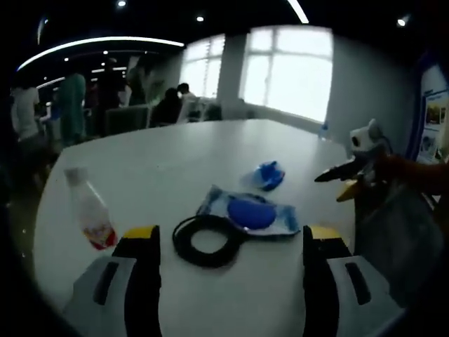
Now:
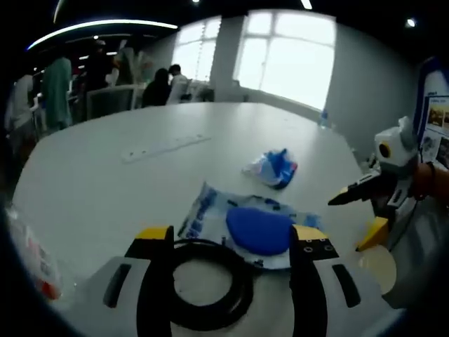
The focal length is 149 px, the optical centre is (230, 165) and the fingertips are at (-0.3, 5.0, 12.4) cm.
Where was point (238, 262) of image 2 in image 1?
[233, 229]
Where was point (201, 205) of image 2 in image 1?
[211, 198]
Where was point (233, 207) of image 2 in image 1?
[233, 199]
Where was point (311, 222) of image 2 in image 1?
[288, 210]
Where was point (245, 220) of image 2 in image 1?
[241, 207]
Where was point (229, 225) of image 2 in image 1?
[229, 210]
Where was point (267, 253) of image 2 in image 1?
[254, 227]
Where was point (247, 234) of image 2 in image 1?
[241, 215]
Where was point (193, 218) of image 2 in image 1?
[206, 205]
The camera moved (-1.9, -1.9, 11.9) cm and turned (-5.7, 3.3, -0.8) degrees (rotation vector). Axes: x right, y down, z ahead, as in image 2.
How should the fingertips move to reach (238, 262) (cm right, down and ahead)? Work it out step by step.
Same point in image 1: (233, 229)
Lens distortion: too large to triangulate
Estimated depth ≈ 13.3 cm
Right of the camera ≈ 0.8 cm
Down from the camera ≈ 10.3 cm
From the fingertips = (right, down, depth) - fingertips = (0.8, 10.3, 13.3) - (-0.3, 5.0, 12.4) = (1.1, 5.3, 0.9) cm
If I closed now, would that point be between the fingertips? no
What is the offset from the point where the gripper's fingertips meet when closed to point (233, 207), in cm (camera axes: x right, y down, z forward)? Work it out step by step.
Same point in image 1: (233, 199)
Lens distortion: small
Corrected for the turn = (233, 199) rotated by (5.7, -3.3, 0.8) degrees = (224, 184)
Parallax in y = 184 - 207 = -23 px
Pixels from centre = 184 - 165 = 19 px
Depth = (focal length * move down - pixels from centre * move ahead) / parallax = (149 * (-1.9) - 19 * 11.9) / (-23) = (-283.1 - 226.1) / (-23) = -509.2 / (-23) = 22.1 cm
Right of the camera ≈ 0.6 cm
Down from the camera ≈ 6.4 cm
From the fingertips = (right, down, depth) - fingertips = (0.6, 6.4, 22.1) - (-0.3, 5.0, 12.4) = (0.9, 1.4, 9.7) cm
If I closed now, would that point be between the fingertips? no
